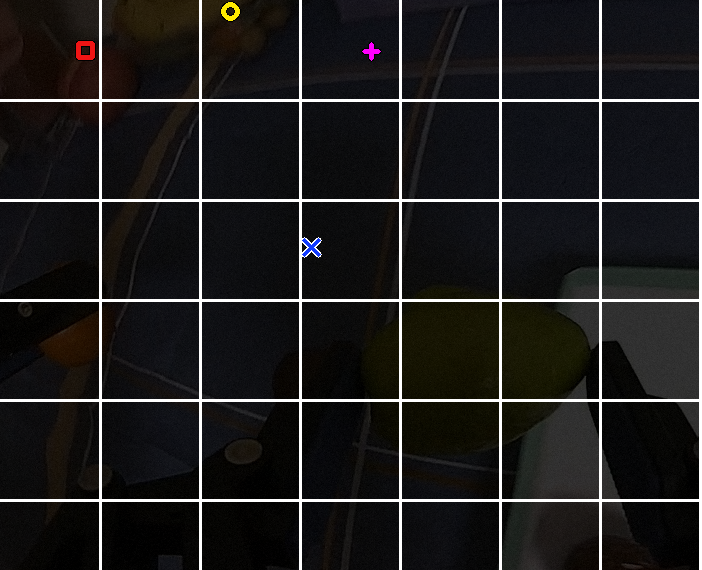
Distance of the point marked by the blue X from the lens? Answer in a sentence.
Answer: From where the picture was taken, the point marked by the blue X is about 28.3 cm away.
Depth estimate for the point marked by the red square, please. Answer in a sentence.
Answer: The camera is separated from the point marked by the red square by 46.1 cm.
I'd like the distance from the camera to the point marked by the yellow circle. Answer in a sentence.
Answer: Measured from the camera, the point marked by the yellow circle is 36.1 cm away.
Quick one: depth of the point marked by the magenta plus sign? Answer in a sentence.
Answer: The point marked by the magenta plus sign sits 33.4 cm from the camera.
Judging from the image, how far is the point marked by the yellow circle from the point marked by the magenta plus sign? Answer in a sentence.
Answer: As the crow flies, the point marked by the yellow circle to the point marked by the magenta plus sign is 12.7 cm.
